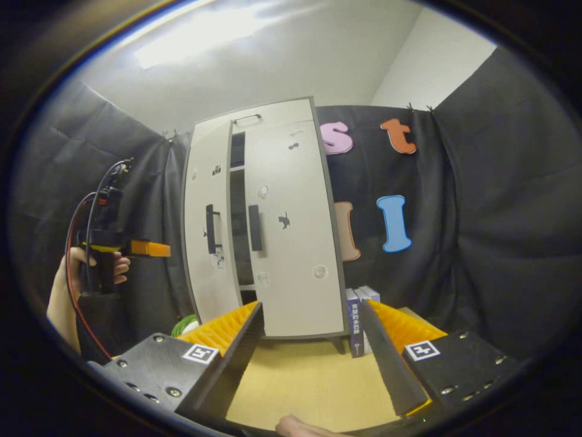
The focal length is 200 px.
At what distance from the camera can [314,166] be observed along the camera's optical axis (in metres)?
0.597

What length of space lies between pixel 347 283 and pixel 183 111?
2552 millimetres

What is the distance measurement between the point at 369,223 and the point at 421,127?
0.809 m

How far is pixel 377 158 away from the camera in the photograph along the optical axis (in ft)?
3.056

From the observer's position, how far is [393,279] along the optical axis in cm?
87.9

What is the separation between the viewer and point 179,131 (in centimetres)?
114.4

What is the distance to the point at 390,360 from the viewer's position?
0.211ft

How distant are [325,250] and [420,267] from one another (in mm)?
671

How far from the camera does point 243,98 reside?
1.814m

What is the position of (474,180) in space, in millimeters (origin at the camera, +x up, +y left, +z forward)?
(244, -968, 677)

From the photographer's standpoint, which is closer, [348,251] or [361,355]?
[361,355]

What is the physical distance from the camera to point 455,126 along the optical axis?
739 mm

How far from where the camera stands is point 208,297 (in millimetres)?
554

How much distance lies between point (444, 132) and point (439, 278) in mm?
1051

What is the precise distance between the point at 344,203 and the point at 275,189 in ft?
1.479

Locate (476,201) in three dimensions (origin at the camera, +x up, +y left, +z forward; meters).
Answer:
(0.114, -0.967, 0.672)

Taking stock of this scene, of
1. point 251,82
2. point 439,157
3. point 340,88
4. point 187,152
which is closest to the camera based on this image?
point 187,152

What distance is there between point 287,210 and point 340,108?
917 mm

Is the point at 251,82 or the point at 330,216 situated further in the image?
the point at 251,82

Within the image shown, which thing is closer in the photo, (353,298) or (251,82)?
(353,298)

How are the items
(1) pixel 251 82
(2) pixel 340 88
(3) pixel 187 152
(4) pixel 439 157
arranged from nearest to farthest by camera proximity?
1. (3) pixel 187 152
2. (4) pixel 439 157
3. (1) pixel 251 82
4. (2) pixel 340 88

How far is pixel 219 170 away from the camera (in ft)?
1.960

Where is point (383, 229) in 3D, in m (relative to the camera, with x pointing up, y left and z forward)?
(-0.063, -0.465, 0.904)
